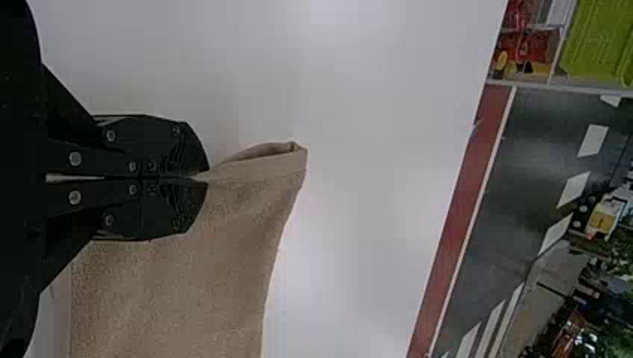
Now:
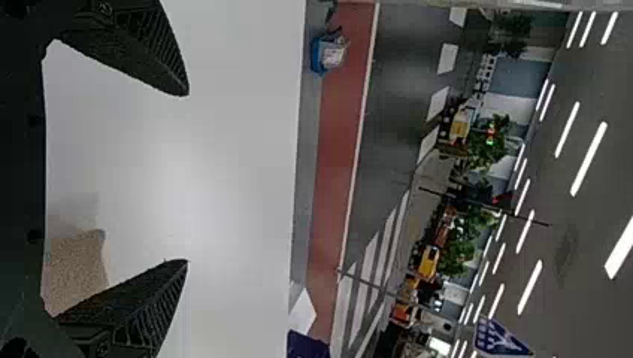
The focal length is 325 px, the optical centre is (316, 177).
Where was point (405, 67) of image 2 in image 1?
[538, 147]
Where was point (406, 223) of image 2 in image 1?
[515, 320]
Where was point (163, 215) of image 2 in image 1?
[316, 304]
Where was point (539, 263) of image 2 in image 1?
out of view
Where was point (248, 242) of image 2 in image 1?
[374, 336]
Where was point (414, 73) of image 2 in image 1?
[548, 154]
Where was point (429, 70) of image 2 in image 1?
[567, 153]
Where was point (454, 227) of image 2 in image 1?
[581, 343]
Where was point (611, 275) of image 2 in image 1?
out of view
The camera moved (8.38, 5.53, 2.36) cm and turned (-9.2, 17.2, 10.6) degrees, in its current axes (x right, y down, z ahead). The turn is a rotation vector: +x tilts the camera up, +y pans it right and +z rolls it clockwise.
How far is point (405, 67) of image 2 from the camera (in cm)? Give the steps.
Match in image 1: (538, 147)
Lens distortion: small
Without the rotation = (538, 147) rotated by (9.2, -17.2, -10.6) degrees = (409, 73)
Shift in y = 73 - 67 = 6 px, too small to triangulate
Depth by eye ~ 420.2 cm
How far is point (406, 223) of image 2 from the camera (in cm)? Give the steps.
Match in image 1: (515, 320)
Lens distortion: small
Without the rotation = (515, 320) rotated by (9.2, -17.2, -10.6) degrees = (408, 224)
Shift in x = 408 - 406 = 2 px, too small to triangulate
Depth by eye ~ 706.3 cm
